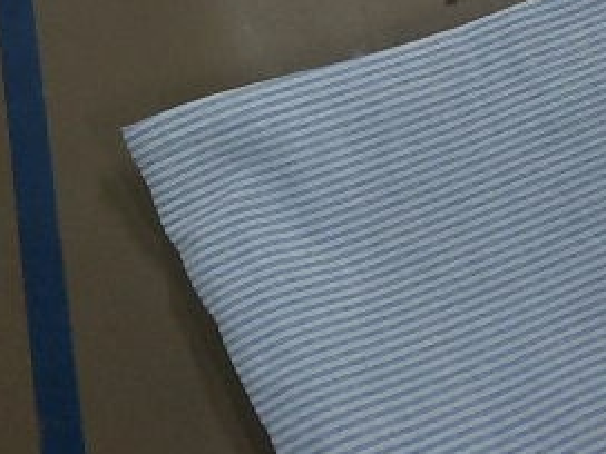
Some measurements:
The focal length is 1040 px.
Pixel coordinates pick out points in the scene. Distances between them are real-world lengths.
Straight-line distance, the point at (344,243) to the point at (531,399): 60 millimeters.
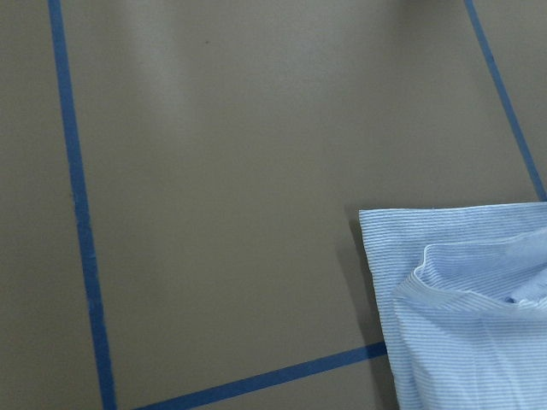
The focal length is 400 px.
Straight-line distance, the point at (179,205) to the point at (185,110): 81 millimeters.
